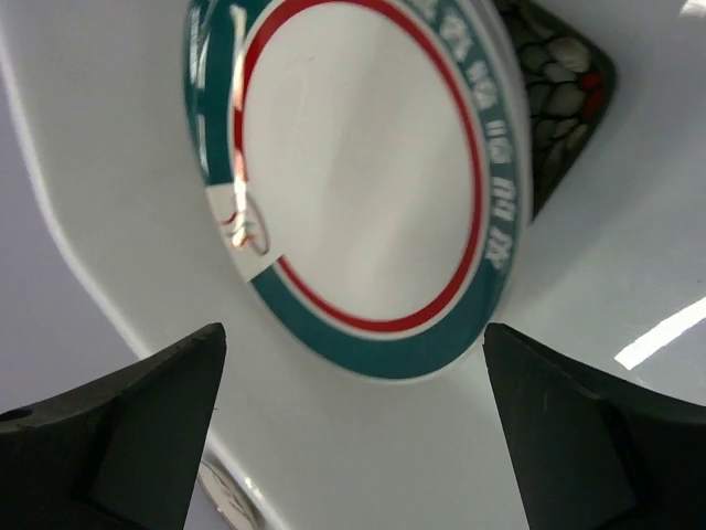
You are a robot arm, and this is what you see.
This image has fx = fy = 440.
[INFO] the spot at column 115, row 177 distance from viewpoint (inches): 10
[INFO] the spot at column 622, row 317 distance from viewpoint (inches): 8
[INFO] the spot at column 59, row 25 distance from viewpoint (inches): 8
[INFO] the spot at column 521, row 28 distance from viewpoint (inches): 6
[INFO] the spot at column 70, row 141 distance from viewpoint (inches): 9
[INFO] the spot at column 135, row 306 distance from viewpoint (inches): 10
